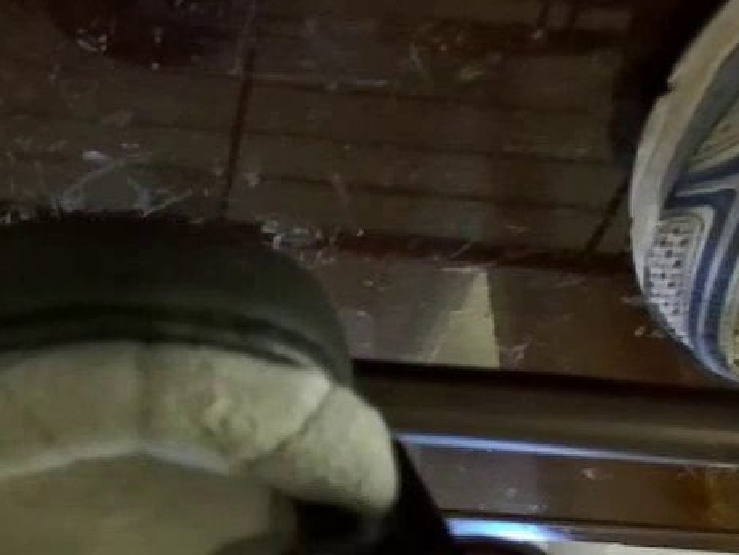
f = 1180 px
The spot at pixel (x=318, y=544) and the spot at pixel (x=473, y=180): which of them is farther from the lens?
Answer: The spot at pixel (x=473, y=180)
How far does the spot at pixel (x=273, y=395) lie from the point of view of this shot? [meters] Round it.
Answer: 0.14 m
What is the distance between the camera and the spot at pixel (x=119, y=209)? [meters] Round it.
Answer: 0.38 m
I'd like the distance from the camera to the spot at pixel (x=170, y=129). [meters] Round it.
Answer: 0.36 m
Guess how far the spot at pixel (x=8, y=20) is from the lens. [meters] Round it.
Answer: 0.32 m
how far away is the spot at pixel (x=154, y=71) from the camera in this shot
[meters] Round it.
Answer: 0.34 m
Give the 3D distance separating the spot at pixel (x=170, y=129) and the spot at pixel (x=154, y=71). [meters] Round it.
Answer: 0.02 m
